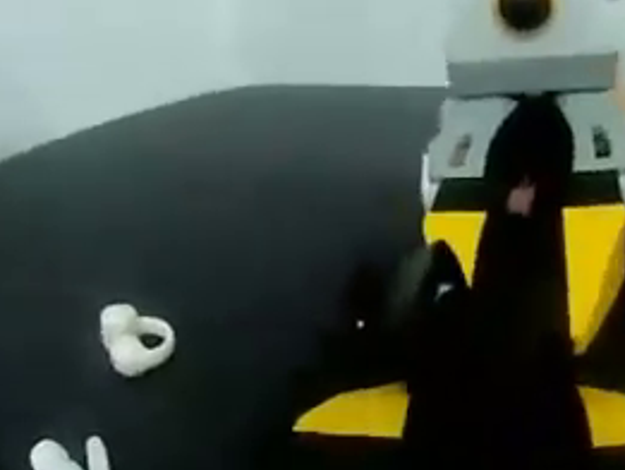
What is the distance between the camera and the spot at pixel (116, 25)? Roughly 633 mm
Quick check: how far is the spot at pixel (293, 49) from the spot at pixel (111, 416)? Roughly 710 mm
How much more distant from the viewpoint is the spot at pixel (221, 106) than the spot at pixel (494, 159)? Roughly 466 mm
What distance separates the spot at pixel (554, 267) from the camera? Roughly 128 mm
